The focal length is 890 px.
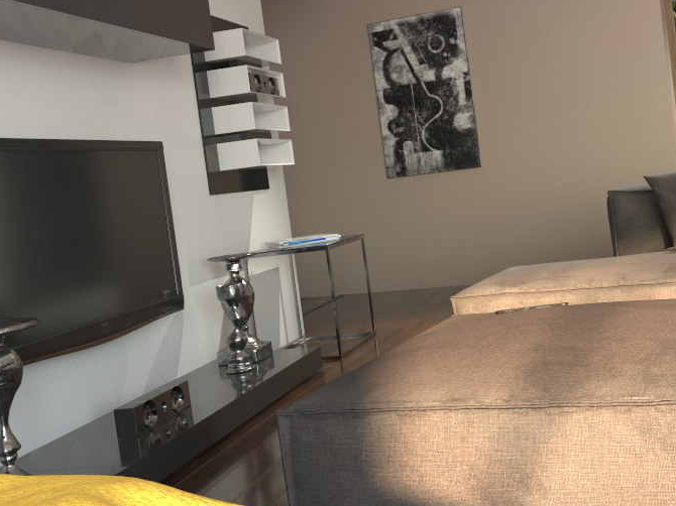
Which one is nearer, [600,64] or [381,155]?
[600,64]

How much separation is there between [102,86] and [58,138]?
0.39m

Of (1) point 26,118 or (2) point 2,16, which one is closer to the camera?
(2) point 2,16

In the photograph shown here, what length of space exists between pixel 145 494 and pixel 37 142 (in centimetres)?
277

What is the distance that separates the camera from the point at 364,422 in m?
1.85

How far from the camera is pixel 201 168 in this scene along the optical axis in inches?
171

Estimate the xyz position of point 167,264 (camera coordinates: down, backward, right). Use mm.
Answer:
(43, -3711, -670)

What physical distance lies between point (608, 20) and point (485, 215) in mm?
1631

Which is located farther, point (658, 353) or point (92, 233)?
point (92, 233)

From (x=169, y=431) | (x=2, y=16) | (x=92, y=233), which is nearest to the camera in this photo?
(x=2, y=16)

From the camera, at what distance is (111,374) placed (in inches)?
139

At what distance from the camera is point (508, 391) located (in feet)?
5.72

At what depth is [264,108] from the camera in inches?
186

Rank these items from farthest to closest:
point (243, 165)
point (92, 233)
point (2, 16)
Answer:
point (243, 165) → point (92, 233) → point (2, 16)

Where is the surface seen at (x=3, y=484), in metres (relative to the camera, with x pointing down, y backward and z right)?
(0.11, -0.48, -0.16)

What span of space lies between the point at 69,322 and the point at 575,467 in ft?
6.50

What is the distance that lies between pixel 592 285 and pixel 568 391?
4.72 feet

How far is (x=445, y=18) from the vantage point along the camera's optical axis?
6.31 meters

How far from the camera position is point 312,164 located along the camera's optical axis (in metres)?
7.01

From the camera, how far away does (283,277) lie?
5.14 m

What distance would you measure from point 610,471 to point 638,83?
470 cm

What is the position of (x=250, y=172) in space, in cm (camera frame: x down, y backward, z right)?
(-43, -484, -46)

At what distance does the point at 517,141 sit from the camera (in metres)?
6.21
